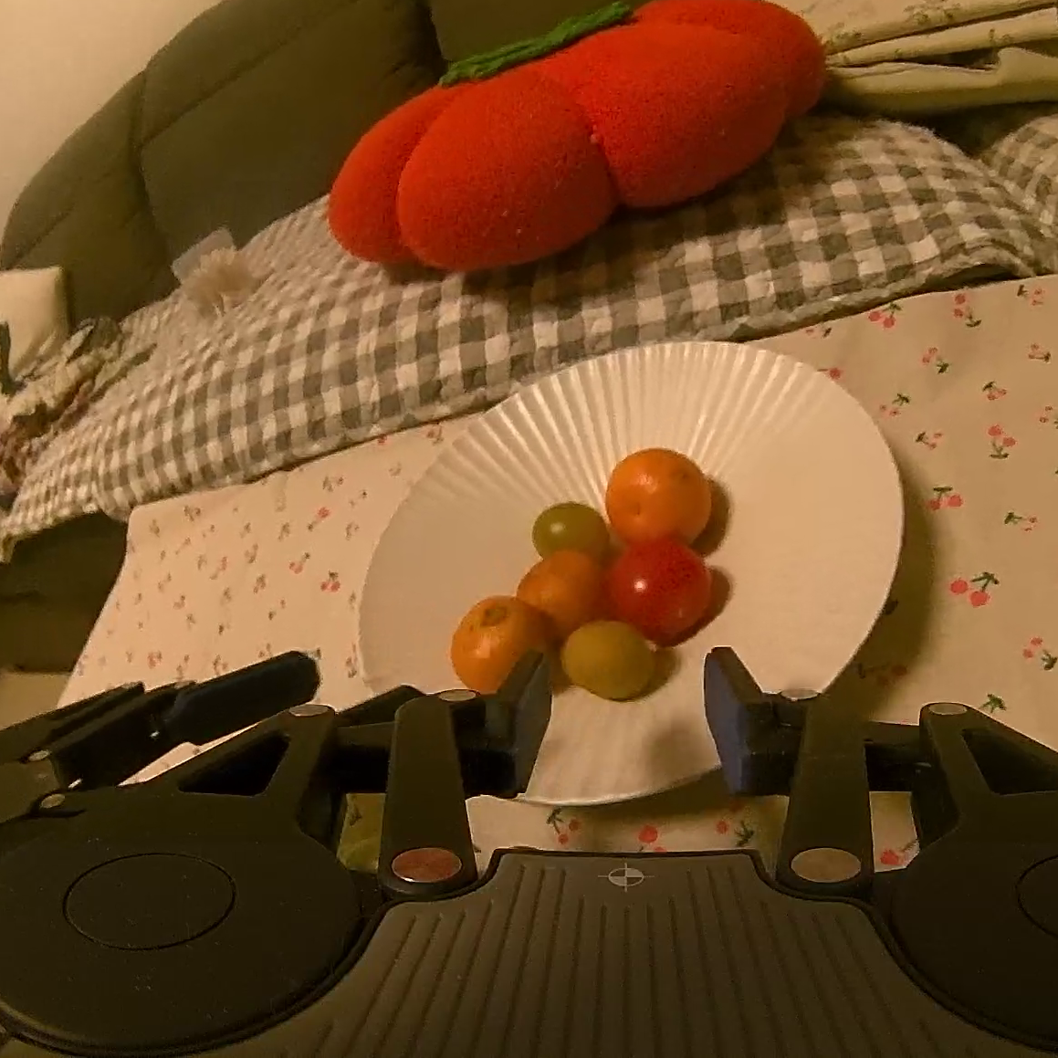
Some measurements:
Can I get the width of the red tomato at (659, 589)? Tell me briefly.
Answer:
For the red tomato at (659, 589), the width is 1.5 inches.
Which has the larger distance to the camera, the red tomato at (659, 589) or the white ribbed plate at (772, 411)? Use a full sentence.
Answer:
For the red tomato at (659, 589) versus the white ribbed plate at (772, 411), the deeper object is the white ribbed plate.
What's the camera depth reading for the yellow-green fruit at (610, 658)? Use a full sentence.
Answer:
The distance between the lens and the yellow-green fruit at (610, 658) is 8.7 inches.
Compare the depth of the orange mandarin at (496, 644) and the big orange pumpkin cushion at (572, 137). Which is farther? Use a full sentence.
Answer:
In this photo, of the orange mandarin at (496, 644) and the big orange pumpkin cushion at (572, 137), the more distant one is the big orange pumpkin cushion.
